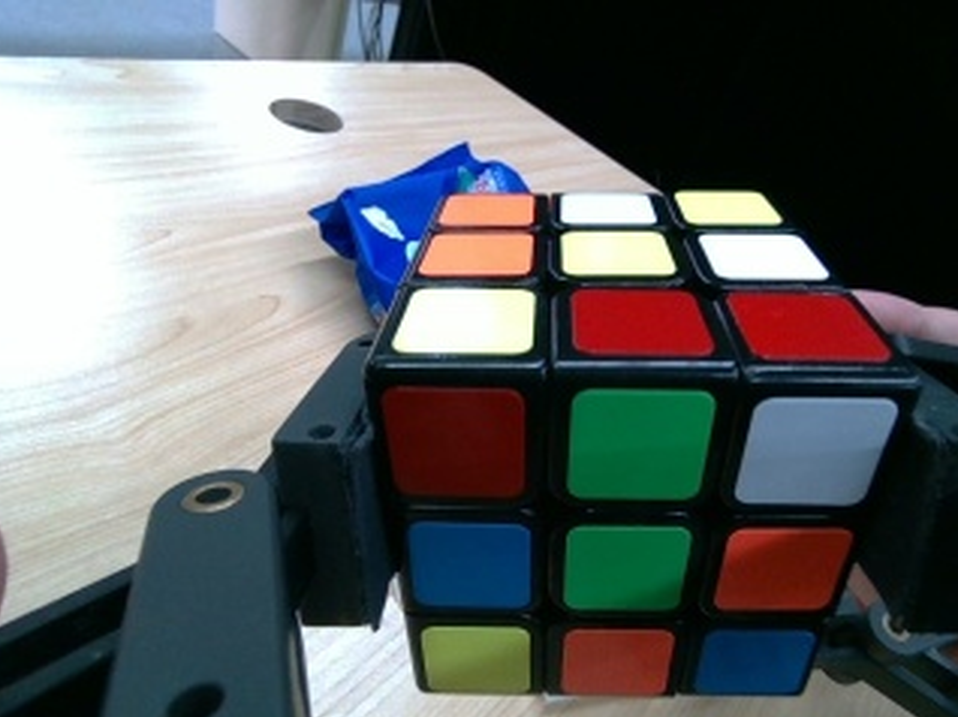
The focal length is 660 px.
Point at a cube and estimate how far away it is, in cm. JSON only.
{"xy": [628, 453], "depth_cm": 7.8}
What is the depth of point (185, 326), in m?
0.273
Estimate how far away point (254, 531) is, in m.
0.065
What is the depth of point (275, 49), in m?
1.910
